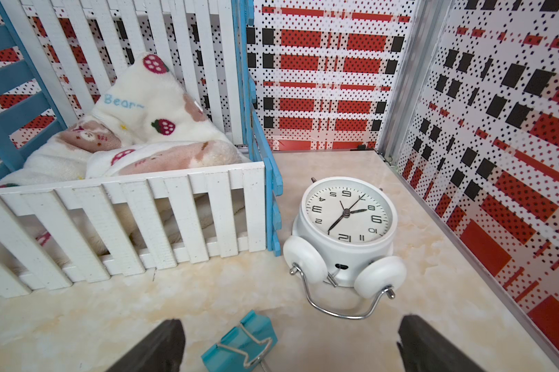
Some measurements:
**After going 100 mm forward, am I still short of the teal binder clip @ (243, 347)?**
No

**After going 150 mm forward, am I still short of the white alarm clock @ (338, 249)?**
No

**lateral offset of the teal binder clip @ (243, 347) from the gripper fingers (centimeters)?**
It comes to 3.4 cm to the left.

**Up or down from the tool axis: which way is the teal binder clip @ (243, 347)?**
In the end effector's frame, the vertical direction toward the teal binder clip @ (243, 347) is down.

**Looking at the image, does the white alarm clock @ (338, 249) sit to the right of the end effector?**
Yes

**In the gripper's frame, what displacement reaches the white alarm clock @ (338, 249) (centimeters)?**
It's 4.5 cm to the right, 4.3 cm down and 11.2 cm forward in the gripper's frame.

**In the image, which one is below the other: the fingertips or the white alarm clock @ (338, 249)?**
In the image, the fingertips are below the white alarm clock @ (338, 249).

